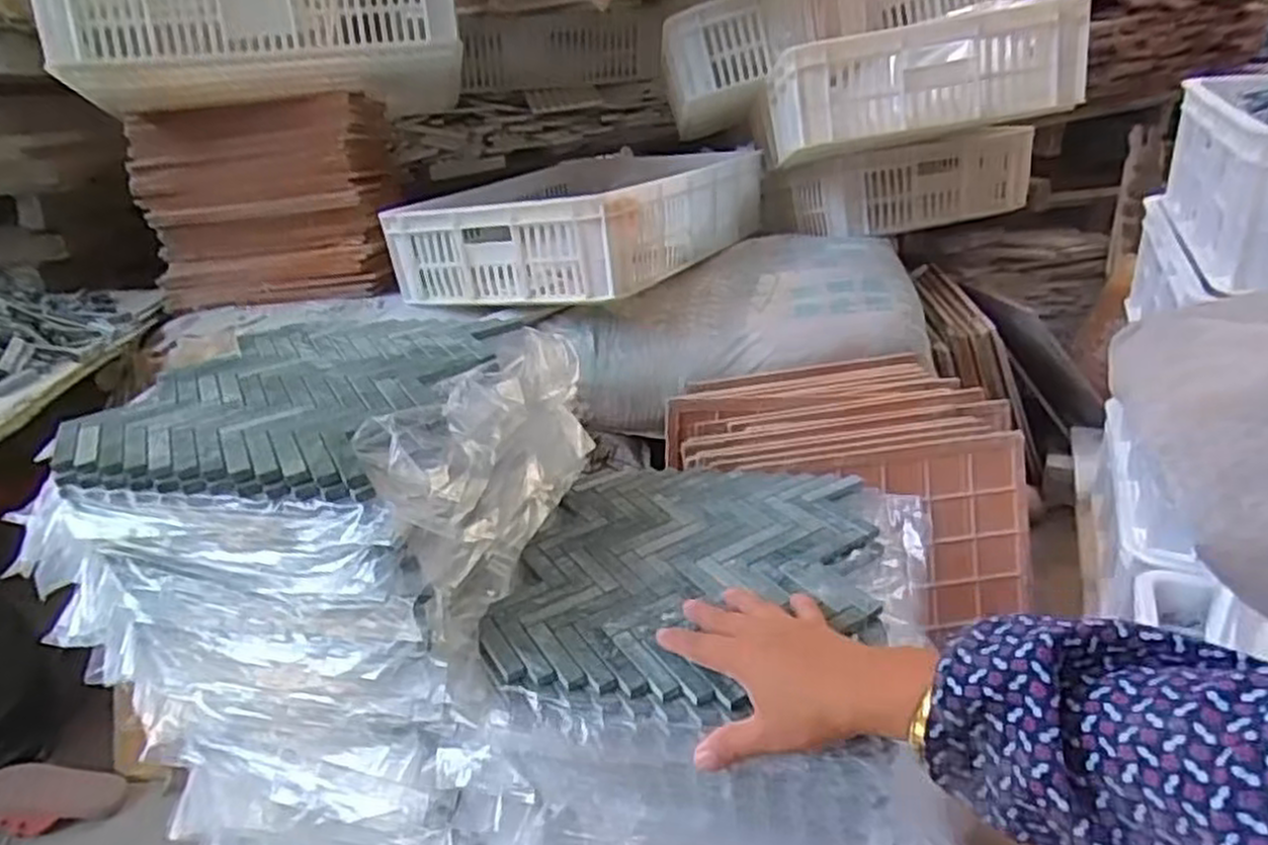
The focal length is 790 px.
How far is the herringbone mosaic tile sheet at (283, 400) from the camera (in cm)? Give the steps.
Edges: (51, 468), (519, 325)
True span ≈ 36.8 cm
Span in pixels = √((519 − 51)² + (468 − 325)²) = 489 px
Depth = focal length × true span ÷ span in pixels = 790 × 36.8 ÷ 489 = 59.5 cm
